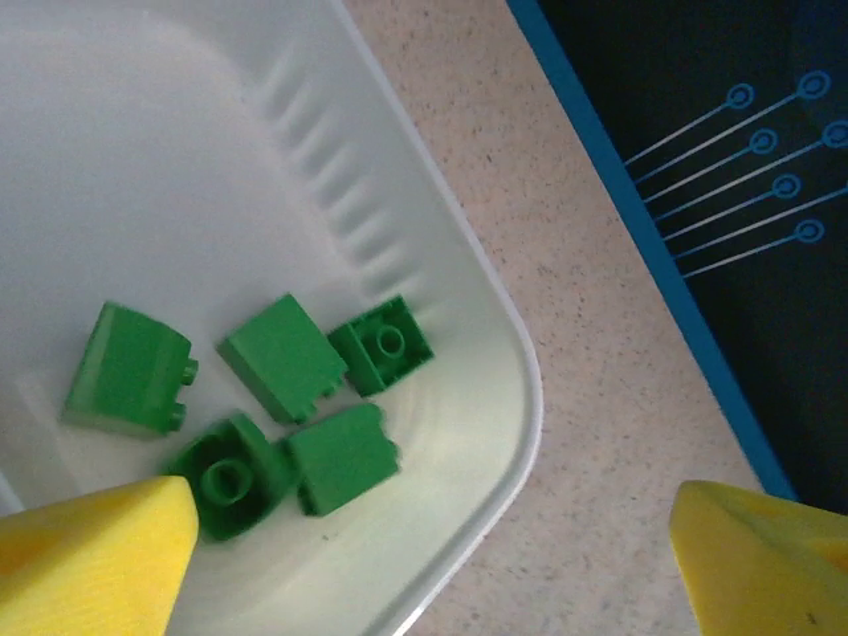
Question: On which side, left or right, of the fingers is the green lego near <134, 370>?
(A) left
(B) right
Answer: A

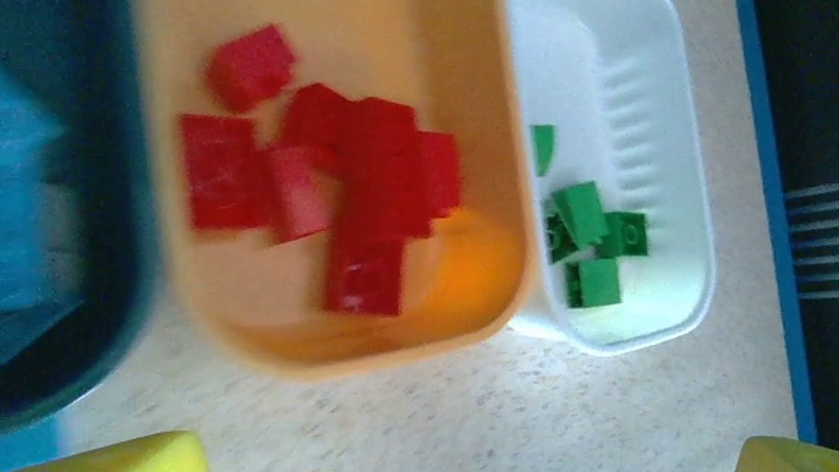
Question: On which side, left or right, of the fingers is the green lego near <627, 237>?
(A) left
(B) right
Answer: B

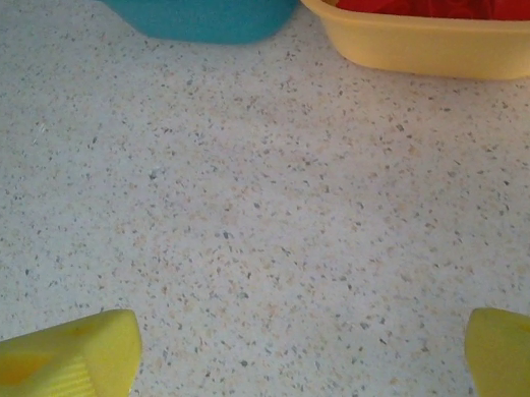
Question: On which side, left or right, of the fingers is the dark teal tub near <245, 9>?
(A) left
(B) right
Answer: A

